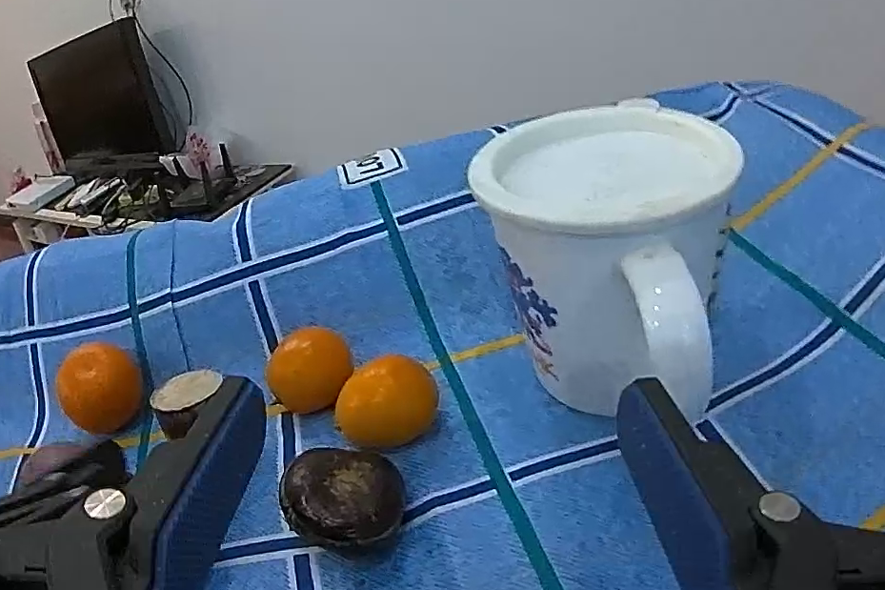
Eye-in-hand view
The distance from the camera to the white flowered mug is 6.8 in.
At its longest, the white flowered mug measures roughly 5.0 in.
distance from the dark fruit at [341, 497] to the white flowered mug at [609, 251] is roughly 4.6 in
